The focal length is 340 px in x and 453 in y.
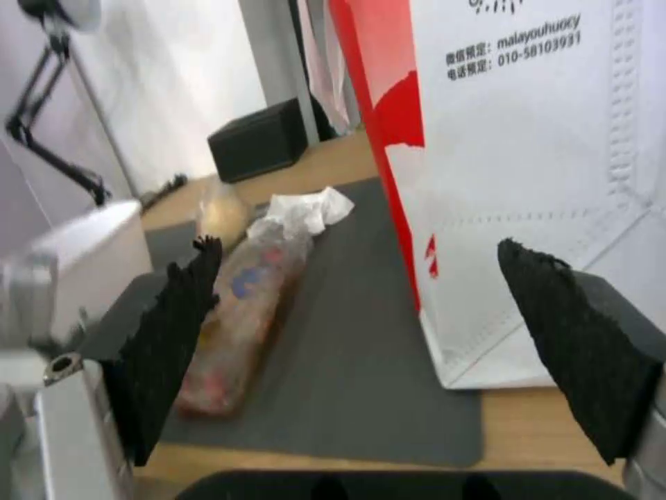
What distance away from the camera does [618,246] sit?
0.551 ft

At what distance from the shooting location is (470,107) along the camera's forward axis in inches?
6.85

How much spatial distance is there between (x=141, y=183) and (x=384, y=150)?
112.0 centimetres

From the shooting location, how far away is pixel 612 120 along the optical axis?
151 mm

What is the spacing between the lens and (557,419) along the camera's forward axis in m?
0.206

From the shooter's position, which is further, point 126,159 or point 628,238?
point 126,159

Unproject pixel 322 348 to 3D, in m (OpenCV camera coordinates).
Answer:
(-0.011, 0.067, 0.312)

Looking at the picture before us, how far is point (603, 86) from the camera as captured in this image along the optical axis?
0.487 feet

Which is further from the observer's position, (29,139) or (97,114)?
(97,114)

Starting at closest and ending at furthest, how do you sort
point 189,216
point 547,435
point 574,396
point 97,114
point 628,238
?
point 574,396, point 628,238, point 547,435, point 189,216, point 97,114

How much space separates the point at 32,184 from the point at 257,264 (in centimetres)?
129.2

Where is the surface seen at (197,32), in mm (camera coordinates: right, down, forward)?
(-346, -417, 853)

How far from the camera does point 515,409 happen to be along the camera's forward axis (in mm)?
218

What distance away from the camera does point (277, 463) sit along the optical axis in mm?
246

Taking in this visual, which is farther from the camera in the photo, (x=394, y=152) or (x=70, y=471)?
(x=394, y=152)

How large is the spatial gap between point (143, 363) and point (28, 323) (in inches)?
9.15

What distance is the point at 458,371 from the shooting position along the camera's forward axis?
0.764 feet

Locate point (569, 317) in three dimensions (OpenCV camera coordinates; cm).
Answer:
(6.2, 1.3, 8.9)

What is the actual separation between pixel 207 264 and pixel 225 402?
0.636 feet

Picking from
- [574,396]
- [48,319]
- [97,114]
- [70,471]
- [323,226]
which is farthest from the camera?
[97,114]

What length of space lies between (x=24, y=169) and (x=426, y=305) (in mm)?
1509

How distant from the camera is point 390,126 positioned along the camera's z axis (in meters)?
0.209

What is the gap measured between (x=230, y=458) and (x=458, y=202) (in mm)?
216
